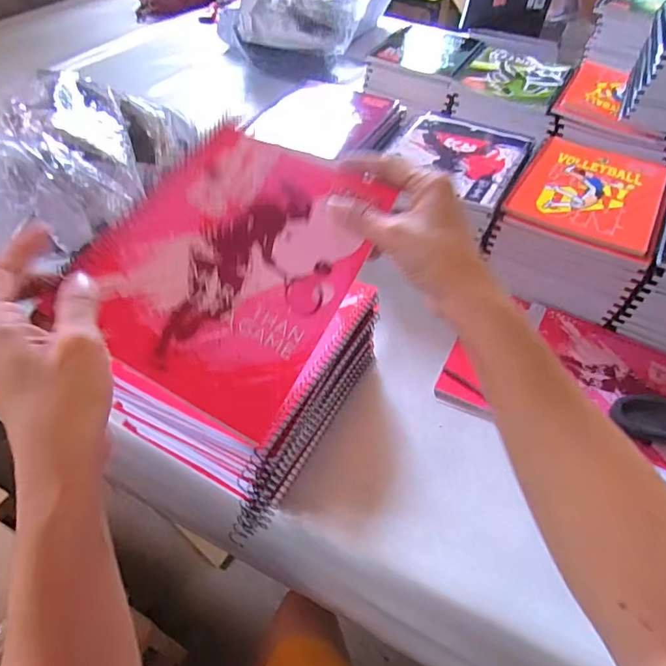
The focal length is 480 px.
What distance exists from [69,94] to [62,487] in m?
0.43

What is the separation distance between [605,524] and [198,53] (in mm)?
1150

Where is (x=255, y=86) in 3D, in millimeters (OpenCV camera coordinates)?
(-156, -493, 961)

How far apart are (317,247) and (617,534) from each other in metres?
0.24

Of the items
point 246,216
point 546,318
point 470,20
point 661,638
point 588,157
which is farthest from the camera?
point 470,20

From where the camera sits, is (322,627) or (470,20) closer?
(322,627)

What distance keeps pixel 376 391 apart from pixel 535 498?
0.22m

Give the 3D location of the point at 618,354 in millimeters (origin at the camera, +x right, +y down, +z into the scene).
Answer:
(300, 23, 503)

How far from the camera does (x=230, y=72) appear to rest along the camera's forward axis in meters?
1.02

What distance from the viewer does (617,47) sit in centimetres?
83.8

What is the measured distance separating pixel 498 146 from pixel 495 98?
0.504 ft

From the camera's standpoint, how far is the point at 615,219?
50.5 centimetres

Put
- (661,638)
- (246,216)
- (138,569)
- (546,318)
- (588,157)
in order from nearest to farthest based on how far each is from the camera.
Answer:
(661,638) → (246,216) → (546,318) → (588,157) → (138,569)

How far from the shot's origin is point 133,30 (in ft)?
3.49

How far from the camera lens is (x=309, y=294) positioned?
0.33m

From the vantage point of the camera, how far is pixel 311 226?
1.122ft

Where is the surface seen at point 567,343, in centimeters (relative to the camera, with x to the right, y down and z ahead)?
(25.1, 1.2, 51.2)

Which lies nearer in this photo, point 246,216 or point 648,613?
point 648,613

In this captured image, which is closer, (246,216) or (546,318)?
(246,216)

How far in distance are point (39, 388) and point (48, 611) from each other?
101 millimetres

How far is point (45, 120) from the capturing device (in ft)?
1.49

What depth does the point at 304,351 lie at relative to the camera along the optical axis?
312 millimetres

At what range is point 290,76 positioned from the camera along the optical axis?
0.94 m
